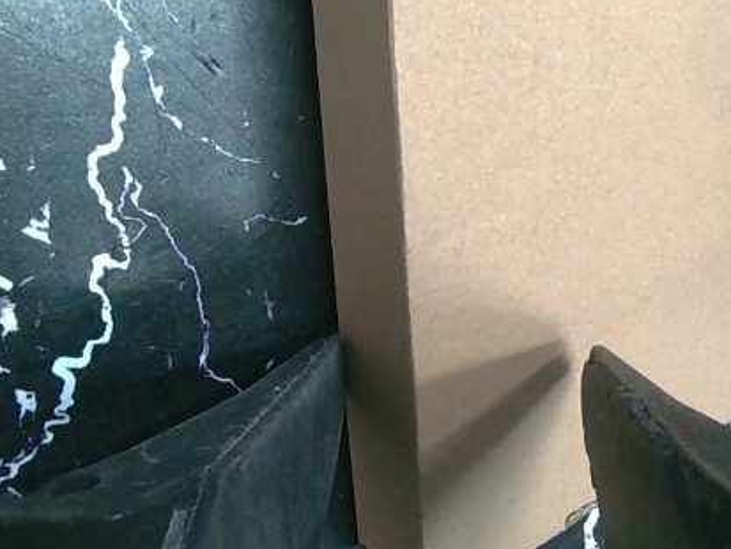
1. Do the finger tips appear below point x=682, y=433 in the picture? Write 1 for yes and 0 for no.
0
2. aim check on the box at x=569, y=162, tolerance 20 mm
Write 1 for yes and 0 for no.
0
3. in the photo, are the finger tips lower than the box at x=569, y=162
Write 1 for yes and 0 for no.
1
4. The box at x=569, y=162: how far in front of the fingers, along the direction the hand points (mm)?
26 mm
